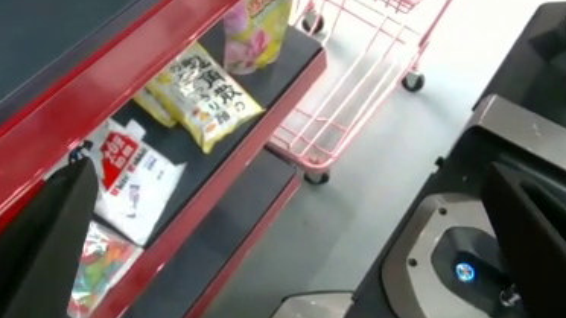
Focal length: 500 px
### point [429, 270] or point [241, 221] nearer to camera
Point [429, 270]

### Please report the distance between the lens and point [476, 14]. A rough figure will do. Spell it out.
Two hundred three centimetres

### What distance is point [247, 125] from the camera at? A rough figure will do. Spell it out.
Eighty-two centimetres

